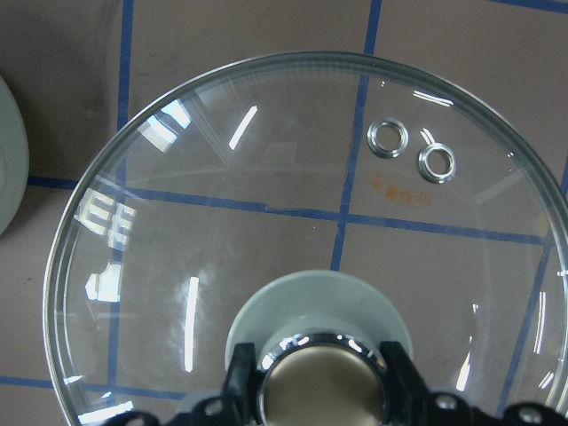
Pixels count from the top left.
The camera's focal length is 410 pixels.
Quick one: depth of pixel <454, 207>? Approximately 427 mm.
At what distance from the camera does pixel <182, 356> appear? Approximately 413 mm.
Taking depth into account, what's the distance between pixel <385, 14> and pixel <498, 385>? Approximately 388 mm.
